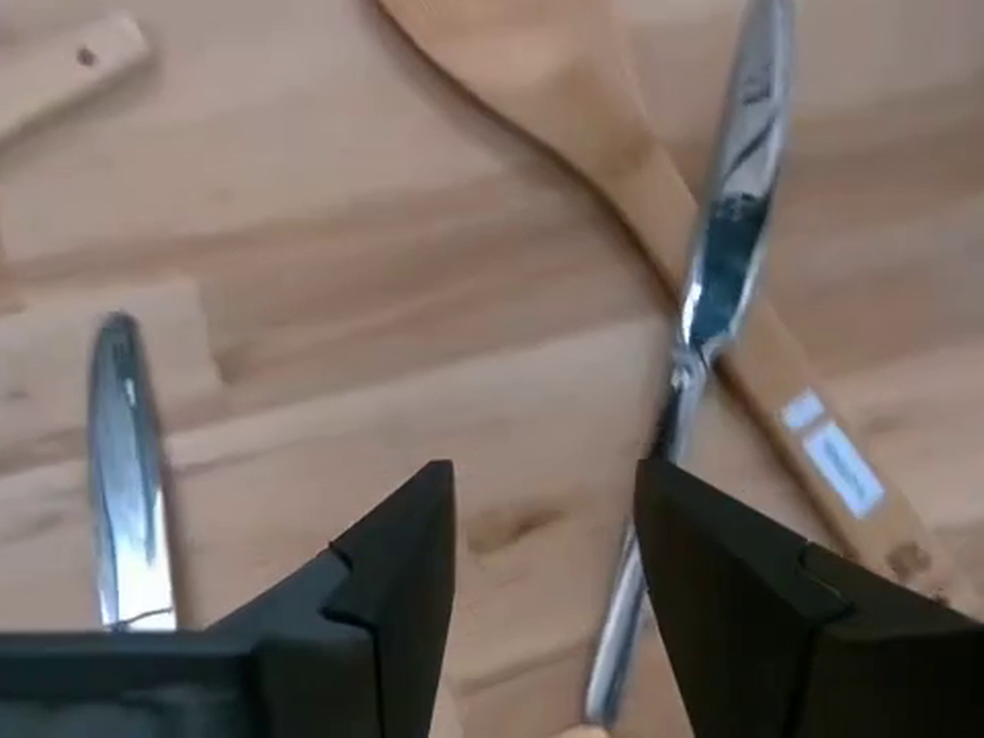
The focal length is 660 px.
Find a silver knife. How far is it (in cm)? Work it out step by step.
Location: (128, 472)
Edges: (89, 475), (161, 470)
Size in the image = sqrt((161 - 89)^2 + (475 - 470)^2) = 72 px
Real size ≈ 2.1 cm
Depth = focal length * real size / size in the image = 660 * 2.1 / 72 = 19.2 cm
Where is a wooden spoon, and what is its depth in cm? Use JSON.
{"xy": [644, 206], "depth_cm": 20.3}
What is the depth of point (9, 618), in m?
0.192
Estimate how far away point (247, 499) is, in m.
0.198
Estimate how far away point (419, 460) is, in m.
0.202
